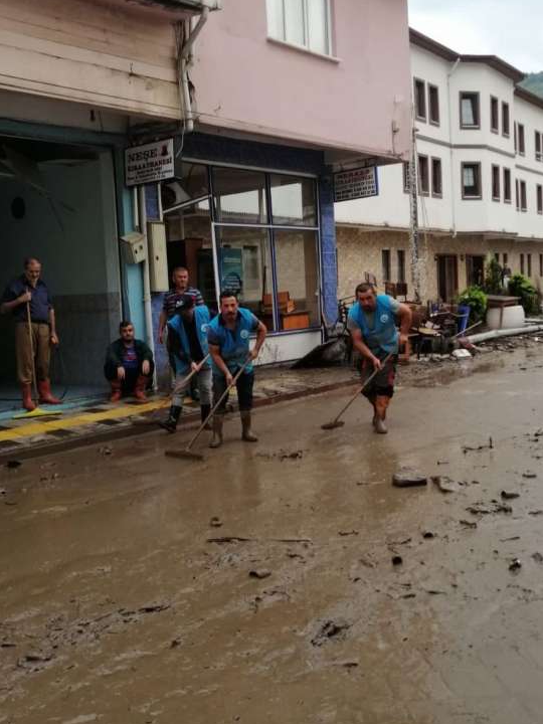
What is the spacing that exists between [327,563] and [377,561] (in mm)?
284

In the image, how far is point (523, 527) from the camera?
5.00 meters

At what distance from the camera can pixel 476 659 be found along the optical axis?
3.32m

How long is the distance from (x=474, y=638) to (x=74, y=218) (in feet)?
31.8

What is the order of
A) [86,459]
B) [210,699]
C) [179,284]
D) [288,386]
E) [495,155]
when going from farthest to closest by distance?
[495,155]
[288,386]
[179,284]
[86,459]
[210,699]

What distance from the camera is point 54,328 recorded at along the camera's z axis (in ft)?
36.0

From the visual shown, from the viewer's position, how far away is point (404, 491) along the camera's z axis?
19.7ft

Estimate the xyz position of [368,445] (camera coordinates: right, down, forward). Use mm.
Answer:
(947, 818, 7806)

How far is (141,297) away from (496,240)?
82.5 feet

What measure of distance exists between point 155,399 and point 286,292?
4.49 metres

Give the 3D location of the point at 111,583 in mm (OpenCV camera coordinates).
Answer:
(-884, 1223, 4445)

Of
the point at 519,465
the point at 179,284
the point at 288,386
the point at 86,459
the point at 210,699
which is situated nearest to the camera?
the point at 210,699

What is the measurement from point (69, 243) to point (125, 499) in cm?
655

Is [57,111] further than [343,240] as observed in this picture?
No

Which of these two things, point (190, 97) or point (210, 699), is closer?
point (210, 699)

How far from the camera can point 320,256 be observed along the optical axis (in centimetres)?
1530

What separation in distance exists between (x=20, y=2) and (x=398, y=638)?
8.03 metres

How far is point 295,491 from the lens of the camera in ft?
20.4

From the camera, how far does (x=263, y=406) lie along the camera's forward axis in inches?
428

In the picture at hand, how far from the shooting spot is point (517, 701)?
117 inches

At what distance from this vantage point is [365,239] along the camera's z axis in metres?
24.4

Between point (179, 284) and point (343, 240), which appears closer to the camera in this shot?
point (179, 284)

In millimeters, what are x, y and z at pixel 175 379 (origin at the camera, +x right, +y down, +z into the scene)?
(-1126, 206, 9421)
